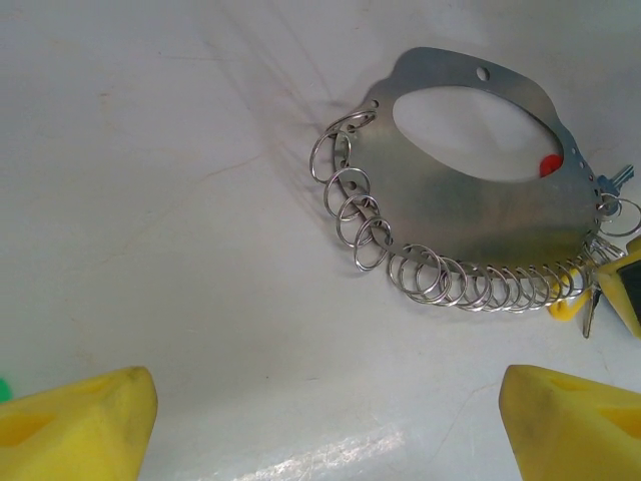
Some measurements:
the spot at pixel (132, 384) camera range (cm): 9
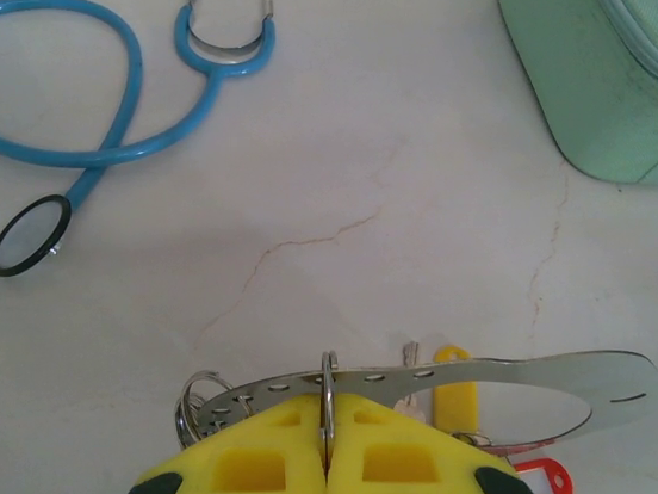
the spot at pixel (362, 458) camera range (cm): 7
